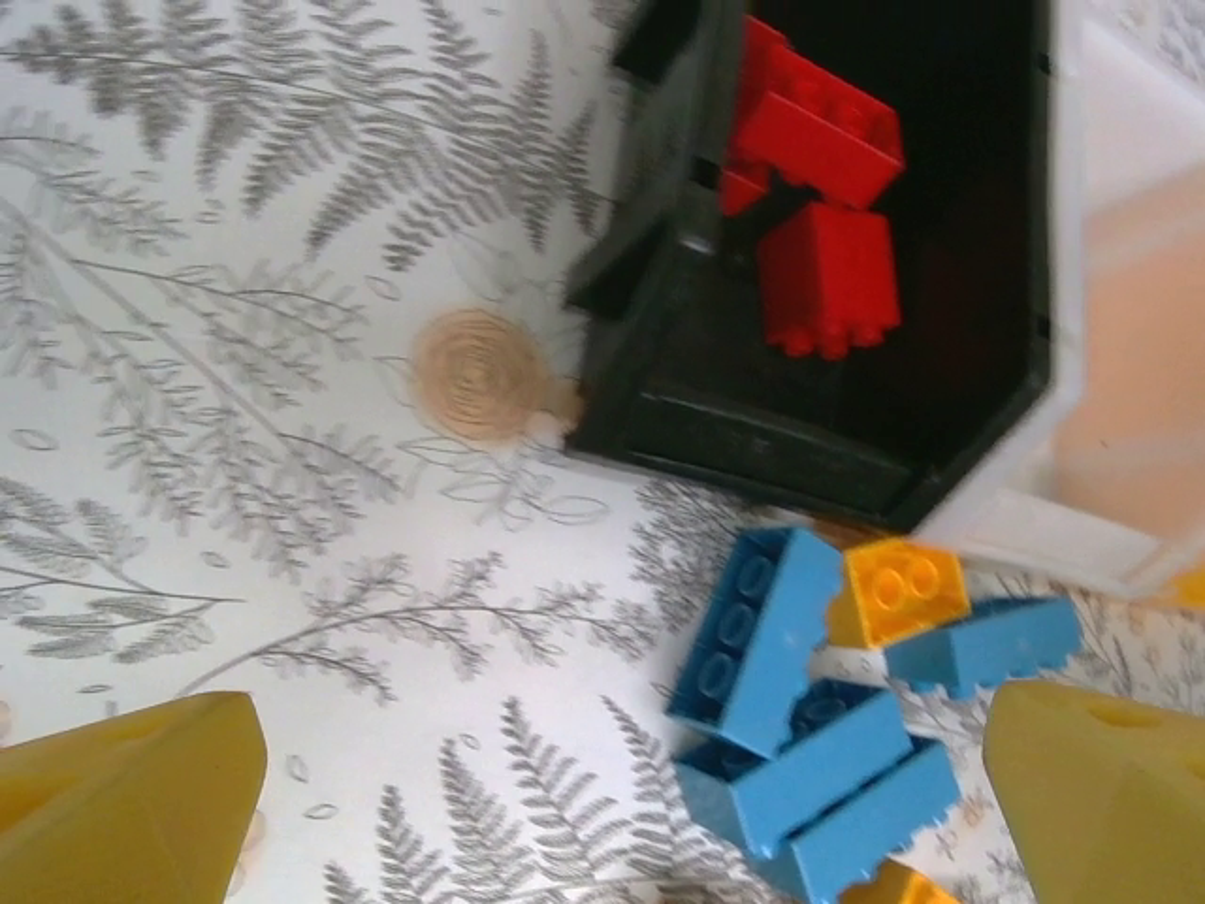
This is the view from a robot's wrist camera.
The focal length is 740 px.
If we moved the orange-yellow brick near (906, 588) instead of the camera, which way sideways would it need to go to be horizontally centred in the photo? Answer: left
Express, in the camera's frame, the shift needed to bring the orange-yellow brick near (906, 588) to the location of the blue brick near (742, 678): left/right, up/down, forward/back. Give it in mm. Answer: left by 62 millimetres; down by 17 millimetres; back by 43 millimetres
